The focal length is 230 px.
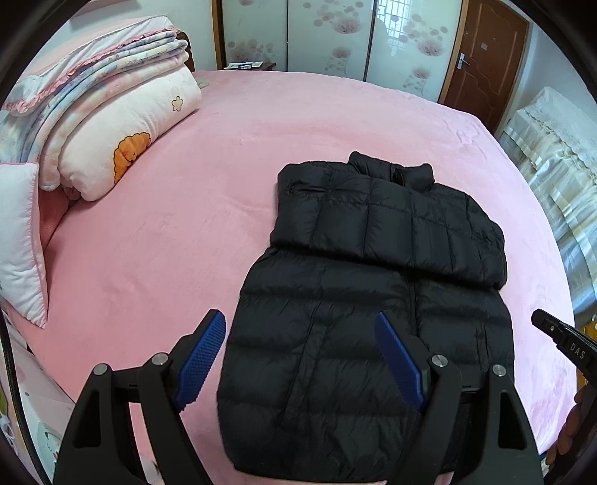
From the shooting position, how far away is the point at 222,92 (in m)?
0.890

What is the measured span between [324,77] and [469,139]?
87.2 centimetres

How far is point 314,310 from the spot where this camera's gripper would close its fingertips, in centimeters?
18.4

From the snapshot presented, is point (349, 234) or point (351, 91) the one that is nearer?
point (349, 234)

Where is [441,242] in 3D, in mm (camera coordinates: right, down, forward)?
(239, -18, 327)

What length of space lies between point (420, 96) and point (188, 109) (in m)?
1.896

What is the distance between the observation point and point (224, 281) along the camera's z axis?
36.2cm

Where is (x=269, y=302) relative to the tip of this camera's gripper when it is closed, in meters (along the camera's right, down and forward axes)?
(-0.038, 0.033, 0.185)

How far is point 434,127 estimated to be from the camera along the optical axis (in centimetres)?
76.4

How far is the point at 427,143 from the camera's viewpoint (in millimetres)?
656

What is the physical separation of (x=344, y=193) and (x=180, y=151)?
51.2 cm

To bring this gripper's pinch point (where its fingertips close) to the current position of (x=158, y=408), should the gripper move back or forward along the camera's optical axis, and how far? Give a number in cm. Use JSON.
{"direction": "back", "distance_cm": 8.3}

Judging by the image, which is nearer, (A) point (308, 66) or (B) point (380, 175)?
(B) point (380, 175)

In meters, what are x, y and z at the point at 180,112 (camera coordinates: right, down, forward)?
(-0.416, -0.506, 0.635)

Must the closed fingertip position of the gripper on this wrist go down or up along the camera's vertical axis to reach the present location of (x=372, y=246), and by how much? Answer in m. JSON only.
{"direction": "up", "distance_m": 0.045}

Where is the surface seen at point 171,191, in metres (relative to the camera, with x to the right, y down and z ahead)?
(-0.300, -0.149, 0.479)

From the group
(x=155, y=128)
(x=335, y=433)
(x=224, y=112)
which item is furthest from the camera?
(x=224, y=112)

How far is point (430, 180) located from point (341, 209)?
0.276 m

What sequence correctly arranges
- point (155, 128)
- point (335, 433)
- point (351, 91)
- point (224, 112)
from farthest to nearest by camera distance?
point (351, 91) > point (224, 112) > point (155, 128) > point (335, 433)

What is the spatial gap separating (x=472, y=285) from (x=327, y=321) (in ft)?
0.880

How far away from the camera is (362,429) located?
0.215 metres

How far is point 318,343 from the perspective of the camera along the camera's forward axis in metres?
0.285

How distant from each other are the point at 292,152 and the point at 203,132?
0.336 metres

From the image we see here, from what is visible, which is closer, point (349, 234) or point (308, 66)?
point (349, 234)

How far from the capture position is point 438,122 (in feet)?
2.659

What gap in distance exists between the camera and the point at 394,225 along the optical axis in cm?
34.2

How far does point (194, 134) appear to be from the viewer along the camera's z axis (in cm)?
63.1
